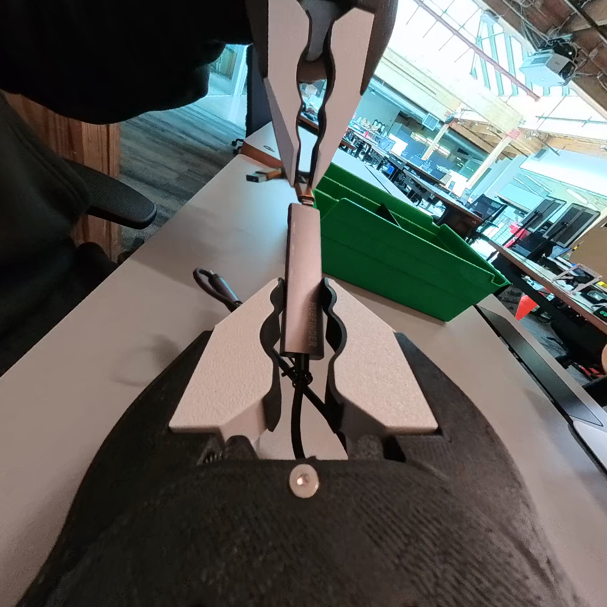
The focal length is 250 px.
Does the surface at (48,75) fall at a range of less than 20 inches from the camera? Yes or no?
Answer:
yes
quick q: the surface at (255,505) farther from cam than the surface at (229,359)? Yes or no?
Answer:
no
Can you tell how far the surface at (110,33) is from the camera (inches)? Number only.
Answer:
8.5
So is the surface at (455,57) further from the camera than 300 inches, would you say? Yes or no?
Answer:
no
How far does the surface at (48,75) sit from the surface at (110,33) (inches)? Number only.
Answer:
2.9
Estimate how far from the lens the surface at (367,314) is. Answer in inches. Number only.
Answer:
4.0
